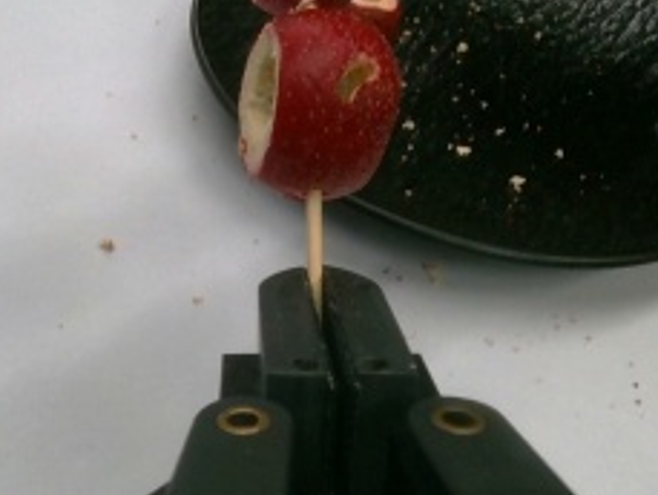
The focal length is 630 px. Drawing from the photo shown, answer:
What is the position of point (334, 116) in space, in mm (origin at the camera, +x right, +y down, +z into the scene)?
(0, -19, 94)

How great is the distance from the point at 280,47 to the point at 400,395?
0.053 m

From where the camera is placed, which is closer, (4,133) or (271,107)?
(271,107)

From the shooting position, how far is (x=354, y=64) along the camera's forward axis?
9.3cm

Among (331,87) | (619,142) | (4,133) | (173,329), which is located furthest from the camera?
(619,142)

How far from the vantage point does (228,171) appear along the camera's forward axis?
0.206 meters

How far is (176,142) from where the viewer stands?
0.210 meters

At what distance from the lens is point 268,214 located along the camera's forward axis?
0.648 feet

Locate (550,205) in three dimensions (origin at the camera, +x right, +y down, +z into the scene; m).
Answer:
(0.068, -0.013, 0.205)

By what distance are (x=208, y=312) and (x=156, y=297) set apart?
15mm

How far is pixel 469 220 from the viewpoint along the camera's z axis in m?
0.187

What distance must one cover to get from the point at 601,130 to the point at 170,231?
16.1 cm

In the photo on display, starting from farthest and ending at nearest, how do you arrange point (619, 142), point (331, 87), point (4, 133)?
point (619, 142)
point (4, 133)
point (331, 87)

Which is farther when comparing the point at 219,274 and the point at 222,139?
the point at 222,139

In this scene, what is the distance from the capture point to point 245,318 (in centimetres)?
17.2

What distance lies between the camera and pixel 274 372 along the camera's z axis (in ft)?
0.253

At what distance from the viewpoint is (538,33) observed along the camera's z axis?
10.99 inches

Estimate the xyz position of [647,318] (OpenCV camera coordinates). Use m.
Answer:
(0.096, 0.022, 0.202)

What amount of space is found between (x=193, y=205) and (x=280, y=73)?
0.107 meters

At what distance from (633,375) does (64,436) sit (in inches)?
6.15

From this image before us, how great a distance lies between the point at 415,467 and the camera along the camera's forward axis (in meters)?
0.069

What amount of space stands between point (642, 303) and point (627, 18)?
140mm
